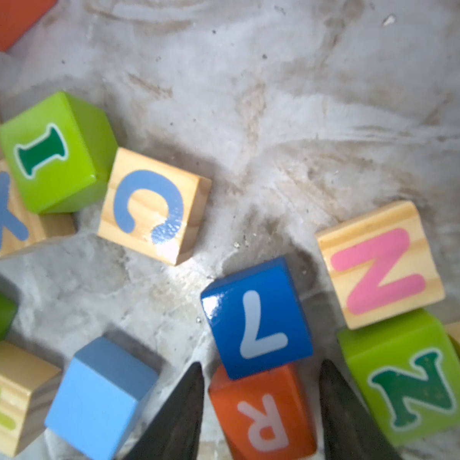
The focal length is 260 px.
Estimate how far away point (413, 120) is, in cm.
8.6
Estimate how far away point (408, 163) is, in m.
0.087
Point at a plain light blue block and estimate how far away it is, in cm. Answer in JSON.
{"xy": [102, 394], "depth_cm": 9.2}
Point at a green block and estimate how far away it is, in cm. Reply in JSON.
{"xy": [409, 382], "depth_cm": 7.5}
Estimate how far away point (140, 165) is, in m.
0.085
